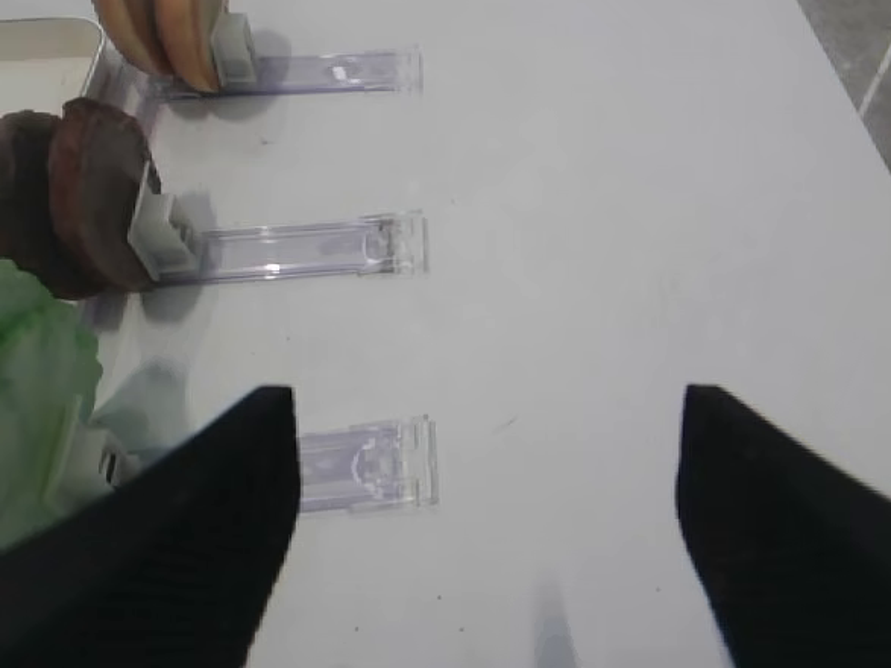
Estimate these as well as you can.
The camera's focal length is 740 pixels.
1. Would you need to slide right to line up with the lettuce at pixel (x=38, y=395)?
No.
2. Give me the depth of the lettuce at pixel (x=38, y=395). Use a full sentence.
The camera is separated from the lettuce at pixel (x=38, y=395) by 23.8 cm.
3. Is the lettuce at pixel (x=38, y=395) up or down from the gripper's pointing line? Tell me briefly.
Shift down.
